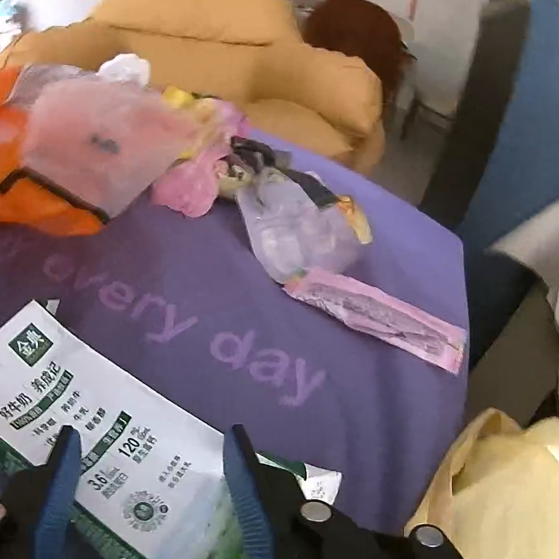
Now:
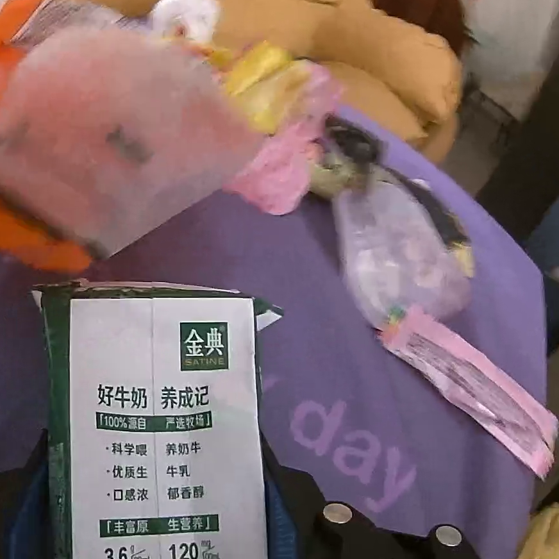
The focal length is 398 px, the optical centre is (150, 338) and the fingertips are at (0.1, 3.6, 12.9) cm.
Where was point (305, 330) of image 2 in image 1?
[220, 289]
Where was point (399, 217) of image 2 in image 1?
[293, 202]
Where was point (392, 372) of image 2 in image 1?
[298, 313]
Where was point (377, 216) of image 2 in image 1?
[273, 204]
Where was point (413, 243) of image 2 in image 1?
[309, 221]
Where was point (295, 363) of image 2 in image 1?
[213, 310]
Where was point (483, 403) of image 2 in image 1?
[382, 323]
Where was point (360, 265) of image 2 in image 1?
[263, 241]
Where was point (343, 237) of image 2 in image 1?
[247, 223]
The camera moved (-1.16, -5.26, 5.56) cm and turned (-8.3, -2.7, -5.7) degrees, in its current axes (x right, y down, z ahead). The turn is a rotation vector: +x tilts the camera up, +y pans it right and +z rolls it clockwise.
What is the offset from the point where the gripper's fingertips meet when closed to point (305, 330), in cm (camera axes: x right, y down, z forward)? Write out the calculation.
In image 1: (220, 289)
Lens distortion: small
With the camera's turn undone = (220, 289) rotated by (8.3, 2.7, 5.7) degrees = (249, 237)
Parallax in y = 237 - 330 = -93 px
Pixels from centre = 237 - 338 = -101 px
Depth = (focal length · move down - pixels from centre · move ahead) / parallax = (398 · (-5.26) - (-101) · 5.56) / (-93) = (-2093.48 - (-561.56)) / (-93) = -1531.92 / (-93) = 16.5 cm
Right of the camera ≈ 6.8 cm
Down from the camera ≈ -0.3 cm
From the fingertips = (right, down, depth) - fingertips = (6.8, -0.3, 16.5) - (0.1, 3.6, 12.9) = (6.7, -3.9, 3.6) cm
Between the fingers? no
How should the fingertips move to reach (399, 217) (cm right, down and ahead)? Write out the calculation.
In image 1: (293, 202)
Lens distortion: too large to triangulate
Estimated depth ≈ 15.9 cm
Right of the camera ≈ 12.1 cm
Down from the camera ≈ -5.9 cm
From the fingertips = (right, down, depth) - fingertips = (12.1, -5.9, 15.9) - (0.1, 3.6, 12.9) = (12.0, -9.5, 3.0) cm
Between the fingers? no
